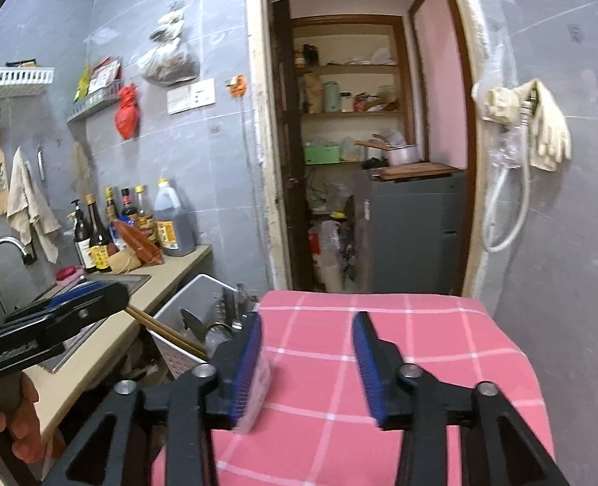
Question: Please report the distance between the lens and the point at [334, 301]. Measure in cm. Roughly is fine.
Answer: Looks like 51 cm.

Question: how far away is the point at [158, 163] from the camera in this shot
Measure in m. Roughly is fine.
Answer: About 0.81 m from the camera.

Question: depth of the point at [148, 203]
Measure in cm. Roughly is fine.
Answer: Around 87 cm.

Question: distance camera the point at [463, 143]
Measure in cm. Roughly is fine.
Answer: It's 110 cm away.

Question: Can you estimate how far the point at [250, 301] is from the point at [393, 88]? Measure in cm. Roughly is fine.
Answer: Estimated: 207 cm.

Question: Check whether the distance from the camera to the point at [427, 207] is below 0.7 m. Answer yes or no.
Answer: No.

